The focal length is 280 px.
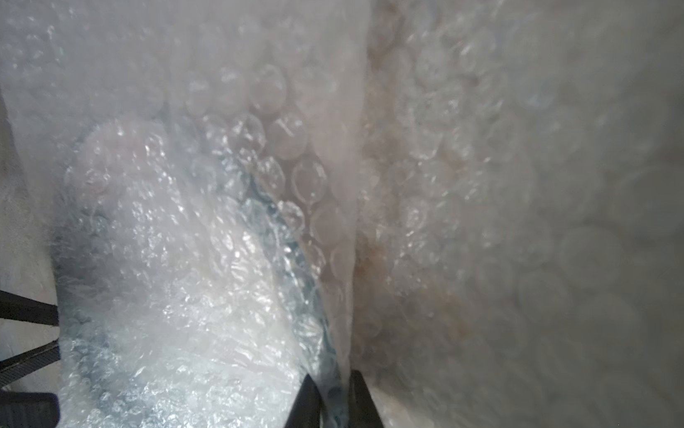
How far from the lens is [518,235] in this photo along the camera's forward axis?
0.234 feet

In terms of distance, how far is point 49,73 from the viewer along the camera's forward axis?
127 mm

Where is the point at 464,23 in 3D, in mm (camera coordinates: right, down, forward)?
(29, -43, 69)

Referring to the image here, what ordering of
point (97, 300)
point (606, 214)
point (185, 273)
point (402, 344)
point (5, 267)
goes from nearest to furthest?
point (606, 214) → point (402, 344) → point (185, 273) → point (97, 300) → point (5, 267)

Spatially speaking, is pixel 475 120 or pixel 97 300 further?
pixel 97 300

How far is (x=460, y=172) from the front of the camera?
74 millimetres

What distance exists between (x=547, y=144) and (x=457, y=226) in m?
0.027

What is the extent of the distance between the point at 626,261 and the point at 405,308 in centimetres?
5.2

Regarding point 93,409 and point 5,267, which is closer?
point 93,409

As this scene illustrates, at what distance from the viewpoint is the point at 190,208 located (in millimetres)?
102

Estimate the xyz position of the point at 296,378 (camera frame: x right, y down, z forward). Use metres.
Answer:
(-0.017, 0.056, 0.102)

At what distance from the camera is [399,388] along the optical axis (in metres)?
0.092

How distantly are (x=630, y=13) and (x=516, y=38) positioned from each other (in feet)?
0.062

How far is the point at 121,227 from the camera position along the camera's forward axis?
11.9cm

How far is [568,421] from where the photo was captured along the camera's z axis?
0.239ft

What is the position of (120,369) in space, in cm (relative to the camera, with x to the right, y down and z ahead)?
(-11.3, 7.4, 13.7)

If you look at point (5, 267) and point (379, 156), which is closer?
point (379, 156)

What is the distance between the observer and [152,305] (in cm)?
12.3

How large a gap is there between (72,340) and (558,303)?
0.223 m

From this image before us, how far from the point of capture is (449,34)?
0.232 feet

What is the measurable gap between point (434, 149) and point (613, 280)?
48mm

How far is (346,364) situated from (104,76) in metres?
0.140

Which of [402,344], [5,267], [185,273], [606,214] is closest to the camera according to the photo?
[606,214]
